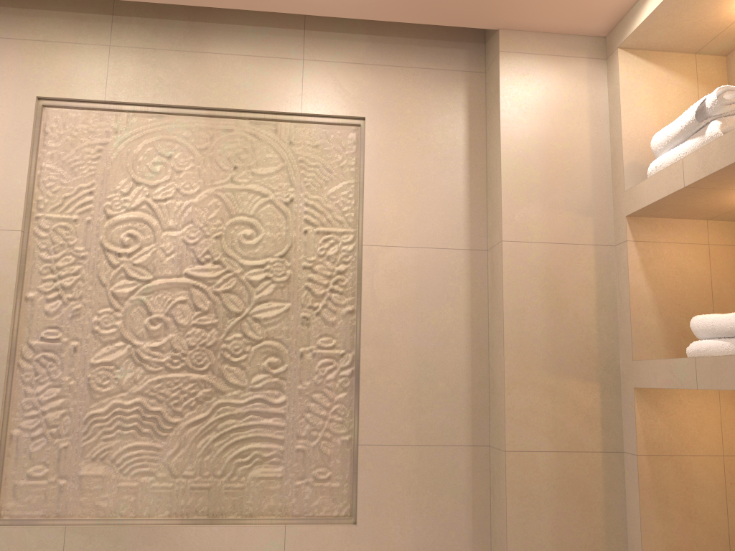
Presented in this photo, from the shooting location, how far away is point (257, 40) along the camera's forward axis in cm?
217

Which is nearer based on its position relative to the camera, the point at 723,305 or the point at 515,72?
the point at 723,305

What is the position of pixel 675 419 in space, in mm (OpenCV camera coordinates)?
(910, 426, 1884)

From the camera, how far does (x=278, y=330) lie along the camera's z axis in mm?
2051

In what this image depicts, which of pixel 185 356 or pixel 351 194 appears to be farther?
pixel 351 194

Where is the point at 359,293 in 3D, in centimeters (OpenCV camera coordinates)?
(-2, 6, 209)

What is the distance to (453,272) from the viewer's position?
6.95 ft

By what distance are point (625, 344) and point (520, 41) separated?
104 centimetres

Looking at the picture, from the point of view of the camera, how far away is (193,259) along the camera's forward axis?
206cm

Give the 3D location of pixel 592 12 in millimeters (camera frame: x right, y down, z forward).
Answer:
(711, -831, 2011)

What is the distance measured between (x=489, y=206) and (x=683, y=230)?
602mm

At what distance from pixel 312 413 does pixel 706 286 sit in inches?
50.7

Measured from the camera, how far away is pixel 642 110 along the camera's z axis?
2036 mm

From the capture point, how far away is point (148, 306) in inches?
79.3

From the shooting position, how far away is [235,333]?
2.04 m

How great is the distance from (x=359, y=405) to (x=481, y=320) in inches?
19.3

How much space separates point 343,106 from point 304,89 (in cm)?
14

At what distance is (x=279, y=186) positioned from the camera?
2.13 meters

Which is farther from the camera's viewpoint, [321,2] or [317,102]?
[317,102]

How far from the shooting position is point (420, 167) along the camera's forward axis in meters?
2.16

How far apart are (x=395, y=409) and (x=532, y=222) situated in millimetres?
733
